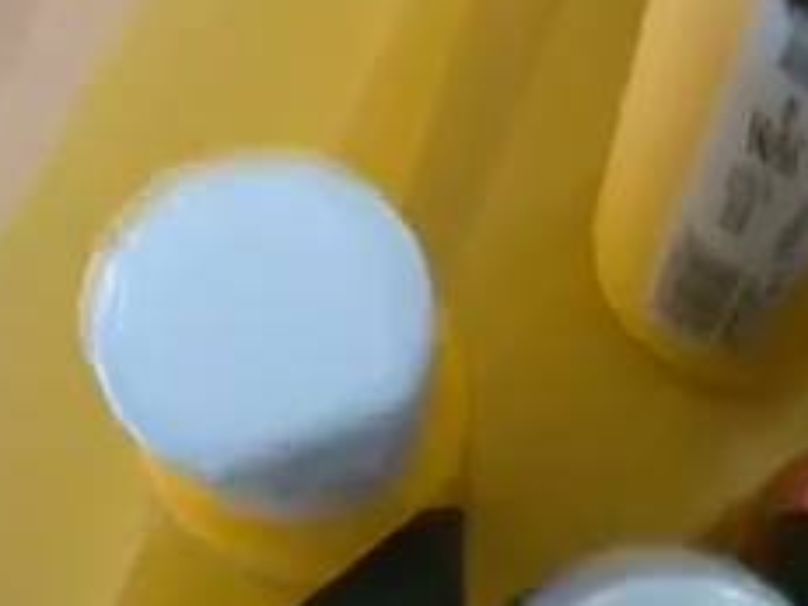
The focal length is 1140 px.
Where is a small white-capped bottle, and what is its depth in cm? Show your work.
Location: (260, 327)
Edges: (134, 438), (428, 275)
Apparent size = √((428 - 134)² + (438 - 275)²) = 336 px
Physical size ≈ 2.5 cm
Distance from the camera = focal length · physical size / apparent size = 1140 · 2.5 / 336 = 8.5 cm
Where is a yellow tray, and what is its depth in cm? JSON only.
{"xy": [386, 22], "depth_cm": 20.6}
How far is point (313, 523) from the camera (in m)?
0.10
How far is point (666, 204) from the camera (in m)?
0.14
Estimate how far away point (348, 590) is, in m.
0.09
